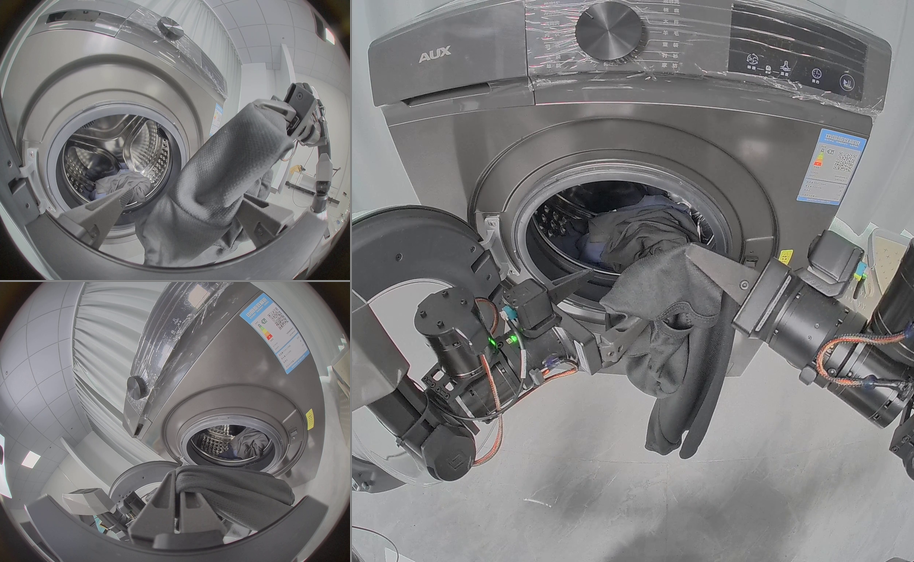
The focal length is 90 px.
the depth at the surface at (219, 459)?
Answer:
About 41.1 centimetres
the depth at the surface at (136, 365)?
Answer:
About 18.9 centimetres
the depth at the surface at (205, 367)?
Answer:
About 13.6 centimetres
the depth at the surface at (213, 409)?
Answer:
About 19.2 centimetres
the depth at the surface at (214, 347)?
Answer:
About 11.0 centimetres
